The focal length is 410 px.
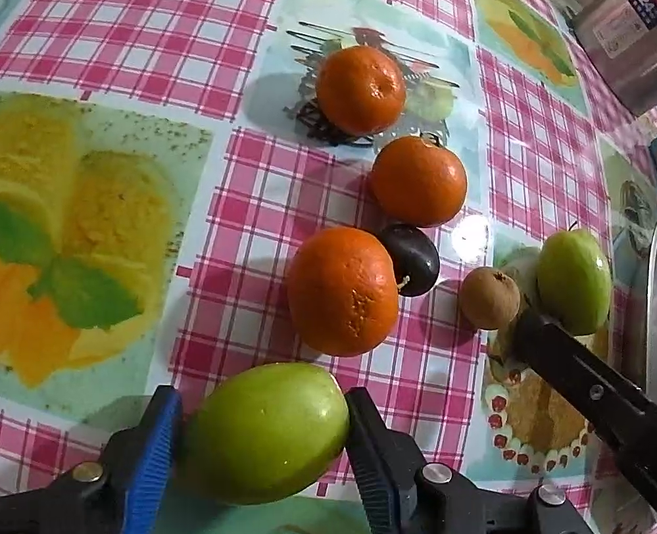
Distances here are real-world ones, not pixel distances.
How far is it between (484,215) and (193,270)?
0.133 m

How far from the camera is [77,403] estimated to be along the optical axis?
104 mm

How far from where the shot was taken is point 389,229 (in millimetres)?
142

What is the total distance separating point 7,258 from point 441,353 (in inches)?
6.54

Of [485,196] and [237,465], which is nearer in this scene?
[237,465]

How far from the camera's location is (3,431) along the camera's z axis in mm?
91

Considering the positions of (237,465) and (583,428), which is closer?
(237,465)

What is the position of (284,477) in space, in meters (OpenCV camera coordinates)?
(-0.010, 0.053, 0.092)

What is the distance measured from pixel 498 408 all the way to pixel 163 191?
0.164 meters

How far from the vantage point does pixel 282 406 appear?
95 millimetres

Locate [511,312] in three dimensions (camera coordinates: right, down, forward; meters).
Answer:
(0.073, 0.017, 0.148)

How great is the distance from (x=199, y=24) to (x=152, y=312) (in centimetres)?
12.9

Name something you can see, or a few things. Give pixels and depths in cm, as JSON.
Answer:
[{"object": "green fruit", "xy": [267, 430], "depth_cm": 9.2}, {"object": "small brown fruit", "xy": [488, 296], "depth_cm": 14.6}, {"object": "dark plum", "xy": [410, 258], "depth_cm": 13.7}]

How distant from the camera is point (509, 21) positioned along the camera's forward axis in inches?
9.57

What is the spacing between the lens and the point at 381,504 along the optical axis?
7.3 cm

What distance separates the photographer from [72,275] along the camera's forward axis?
0.370 ft

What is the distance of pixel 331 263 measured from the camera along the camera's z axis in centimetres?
10.9
